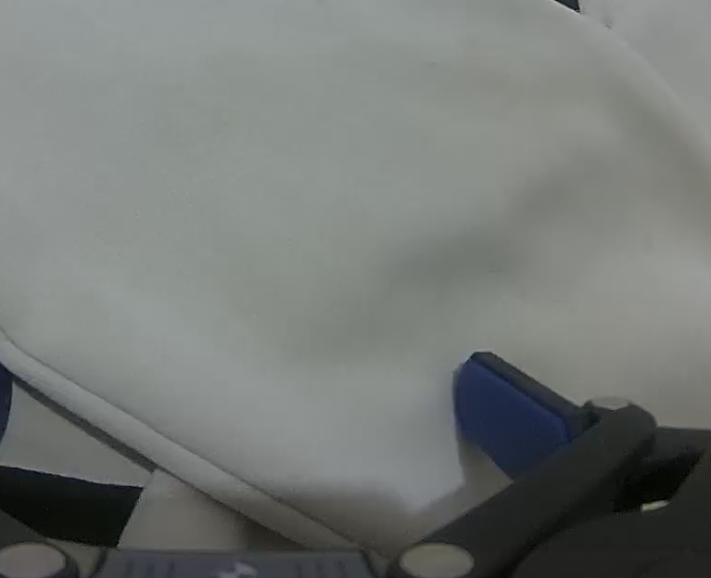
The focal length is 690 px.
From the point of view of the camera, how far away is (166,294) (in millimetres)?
144

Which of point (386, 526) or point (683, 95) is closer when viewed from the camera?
point (386, 526)

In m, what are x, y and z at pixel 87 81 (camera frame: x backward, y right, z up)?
(-0.155, -0.065, 0.050)

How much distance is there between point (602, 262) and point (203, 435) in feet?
0.354

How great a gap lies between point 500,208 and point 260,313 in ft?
0.215

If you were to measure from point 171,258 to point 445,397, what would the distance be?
6.8cm

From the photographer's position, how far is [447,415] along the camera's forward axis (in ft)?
0.498

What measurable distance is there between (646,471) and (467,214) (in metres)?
0.089

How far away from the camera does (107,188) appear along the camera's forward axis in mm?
147

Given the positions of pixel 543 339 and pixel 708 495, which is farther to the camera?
pixel 543 339

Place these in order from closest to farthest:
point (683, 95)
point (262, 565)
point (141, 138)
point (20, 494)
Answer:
point (262, 565) < point (20, 494) < point (141, 138) < point (683, 95)

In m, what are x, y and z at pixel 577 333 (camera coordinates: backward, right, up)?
(-0.164, 0.054, -0.012)

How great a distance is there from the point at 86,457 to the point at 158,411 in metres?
0.020

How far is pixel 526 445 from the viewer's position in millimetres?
123

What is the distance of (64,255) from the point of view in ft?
0.455

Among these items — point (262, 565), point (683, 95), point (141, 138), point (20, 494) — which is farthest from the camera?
point (683, 95)

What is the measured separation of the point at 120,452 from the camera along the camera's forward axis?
0.137 meters

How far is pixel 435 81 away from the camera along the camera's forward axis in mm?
180

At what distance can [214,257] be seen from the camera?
15.0cm

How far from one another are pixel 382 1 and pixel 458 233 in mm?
72

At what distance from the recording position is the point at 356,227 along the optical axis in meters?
0.160

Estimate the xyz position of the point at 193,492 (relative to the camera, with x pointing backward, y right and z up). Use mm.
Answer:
(-137, -32, -43)
